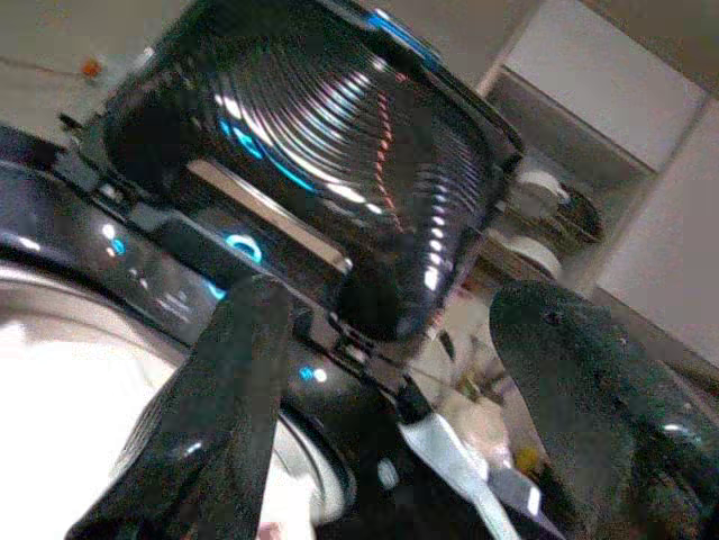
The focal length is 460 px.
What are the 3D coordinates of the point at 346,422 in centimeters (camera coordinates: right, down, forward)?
(-1.0, 16.8, 48.1)

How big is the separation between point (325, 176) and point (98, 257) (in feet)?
0.862

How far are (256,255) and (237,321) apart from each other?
463mm

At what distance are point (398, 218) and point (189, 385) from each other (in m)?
0.444

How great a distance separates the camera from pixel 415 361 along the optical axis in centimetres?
51.9

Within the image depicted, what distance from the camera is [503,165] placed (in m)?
0.579

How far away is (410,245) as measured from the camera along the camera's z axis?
0.498 meters

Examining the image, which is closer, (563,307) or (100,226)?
(563,307)

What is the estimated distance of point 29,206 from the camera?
0.449 metres

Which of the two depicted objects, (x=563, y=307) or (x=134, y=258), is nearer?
(x=563, y=307)

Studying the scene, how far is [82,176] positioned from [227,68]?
0.195 meters

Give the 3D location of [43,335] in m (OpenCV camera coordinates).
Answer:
(-0.351, 0.081, 0.509)

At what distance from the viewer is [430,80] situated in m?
0.526

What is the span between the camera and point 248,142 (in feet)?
1.584

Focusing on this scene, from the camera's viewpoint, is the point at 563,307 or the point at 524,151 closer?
the point at 563,307

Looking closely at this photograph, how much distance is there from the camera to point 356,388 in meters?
0.506

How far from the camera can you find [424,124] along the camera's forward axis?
0.525m

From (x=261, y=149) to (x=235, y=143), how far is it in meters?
0.027

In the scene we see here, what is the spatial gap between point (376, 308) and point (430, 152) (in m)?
0.189

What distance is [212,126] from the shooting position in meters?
0.480

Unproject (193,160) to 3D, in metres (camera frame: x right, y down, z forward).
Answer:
(-0.172, -0.109, 0.481)
